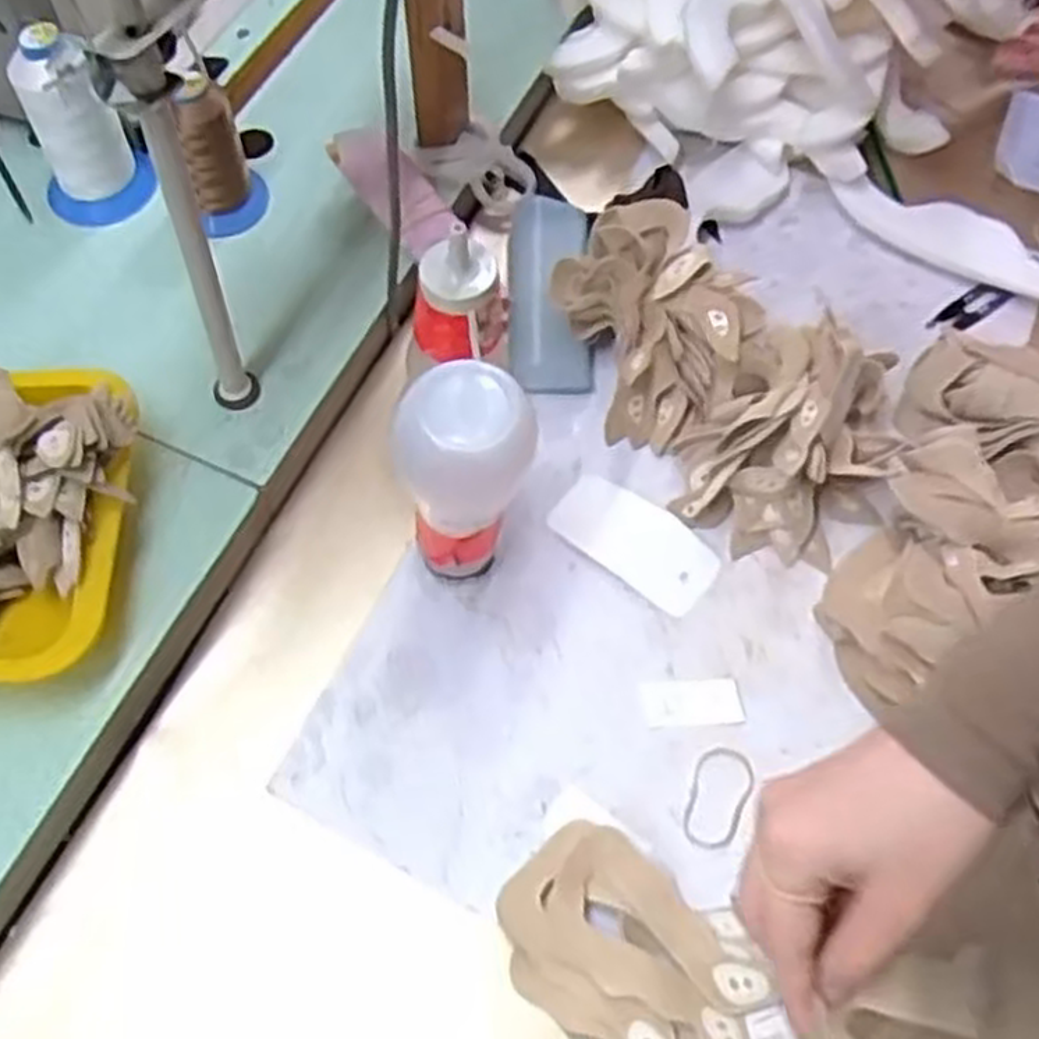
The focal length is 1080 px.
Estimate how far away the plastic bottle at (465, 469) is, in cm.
58.3
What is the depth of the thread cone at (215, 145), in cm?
75.9
